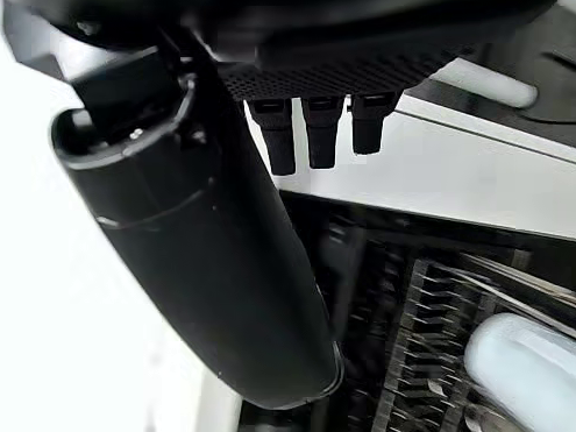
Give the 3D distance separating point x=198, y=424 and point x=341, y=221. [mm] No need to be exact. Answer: 246 millimeters
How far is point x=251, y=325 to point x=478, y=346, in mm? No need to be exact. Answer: 357 millimeters
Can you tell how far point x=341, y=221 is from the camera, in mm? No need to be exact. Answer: 377 millimeters
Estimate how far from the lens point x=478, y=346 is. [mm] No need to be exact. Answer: 347 millimeters
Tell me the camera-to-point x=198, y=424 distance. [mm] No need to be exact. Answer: 337 millimeters
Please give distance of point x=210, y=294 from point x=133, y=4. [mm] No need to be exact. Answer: 46 millimeters
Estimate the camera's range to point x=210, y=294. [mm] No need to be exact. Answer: 65 millimeters
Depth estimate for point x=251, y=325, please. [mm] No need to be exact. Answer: 70 millimeters
